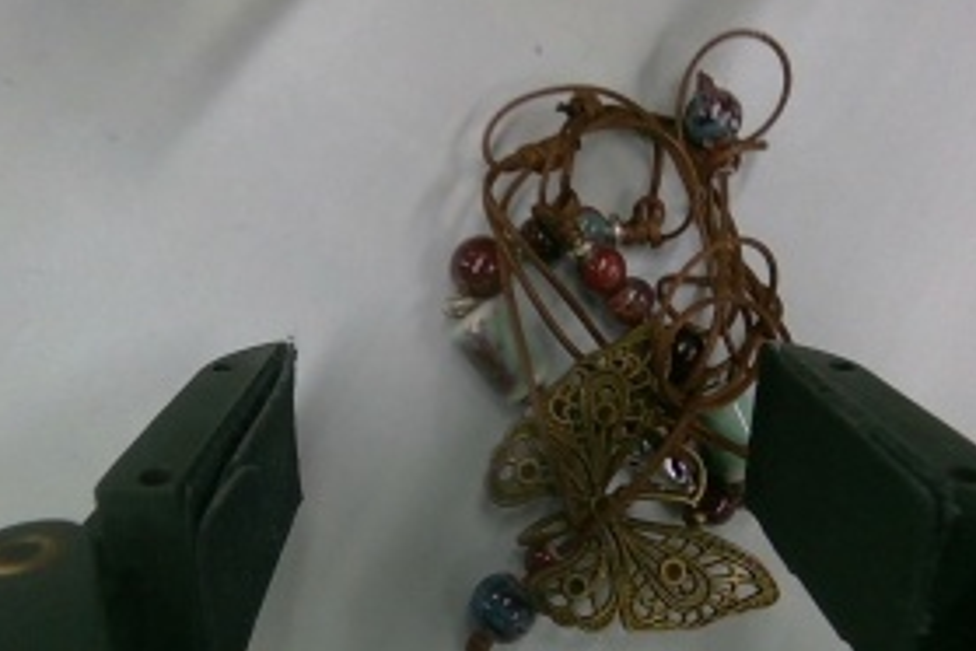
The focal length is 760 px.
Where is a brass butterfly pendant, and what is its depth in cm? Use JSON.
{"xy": [638, 565], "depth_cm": 11.7}
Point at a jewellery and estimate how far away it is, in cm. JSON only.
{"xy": [617, 453], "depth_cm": 12.0}
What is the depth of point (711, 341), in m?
0.125
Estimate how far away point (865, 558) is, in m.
0.076
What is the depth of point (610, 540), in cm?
11.7
